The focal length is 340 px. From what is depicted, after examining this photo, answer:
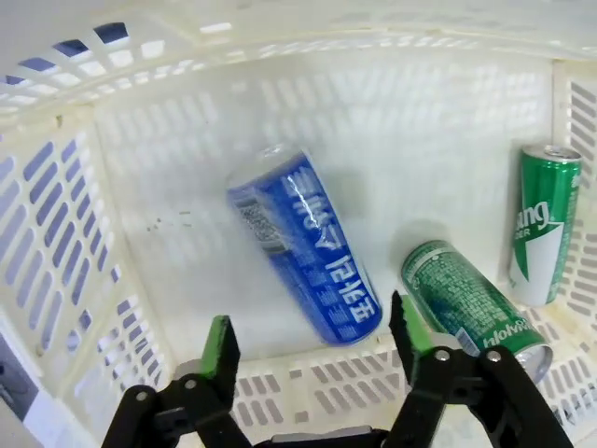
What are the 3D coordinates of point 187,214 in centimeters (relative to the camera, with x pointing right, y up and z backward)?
(-7.8, 1.0, -22.8)

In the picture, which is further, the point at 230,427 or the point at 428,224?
the point at 428,224

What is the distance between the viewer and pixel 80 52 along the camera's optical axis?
0.220ft

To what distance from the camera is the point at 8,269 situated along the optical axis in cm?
10.6

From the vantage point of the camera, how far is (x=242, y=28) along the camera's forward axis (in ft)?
0.30

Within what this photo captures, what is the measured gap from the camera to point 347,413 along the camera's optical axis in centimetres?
22.0

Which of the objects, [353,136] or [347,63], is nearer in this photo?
[347,63]

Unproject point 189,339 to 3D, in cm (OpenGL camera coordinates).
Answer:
(-9.2, -9.4, -26.9)

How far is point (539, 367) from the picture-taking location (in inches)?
5.70

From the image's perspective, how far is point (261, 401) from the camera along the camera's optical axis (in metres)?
0.24

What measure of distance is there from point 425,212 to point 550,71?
0.17m

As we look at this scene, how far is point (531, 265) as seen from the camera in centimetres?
23.2

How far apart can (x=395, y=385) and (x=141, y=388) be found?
20.1cm

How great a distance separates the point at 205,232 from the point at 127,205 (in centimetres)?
6.1

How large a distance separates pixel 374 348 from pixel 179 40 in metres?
0.27

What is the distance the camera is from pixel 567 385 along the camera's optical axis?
0.611 ft

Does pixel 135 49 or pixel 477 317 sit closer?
pixel 135 49
